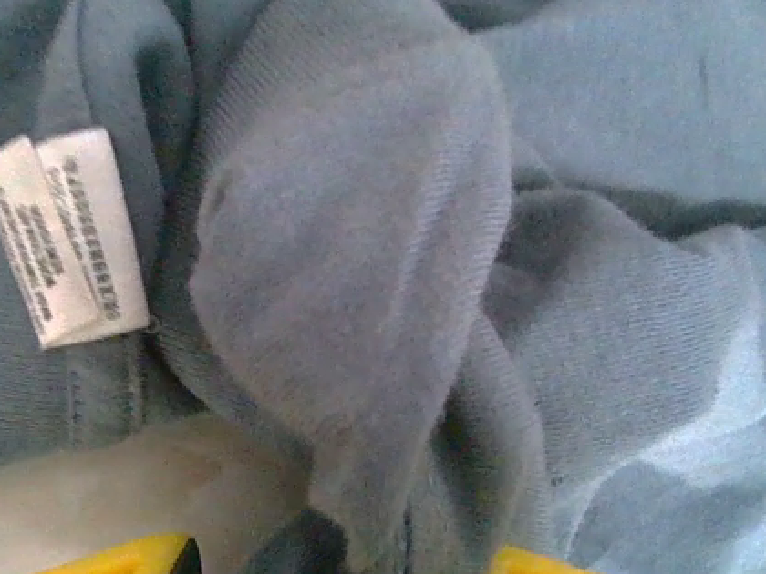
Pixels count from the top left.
Taking its longest dimension, the small white printed care label at <66, 232> measures about 2.7 cm.
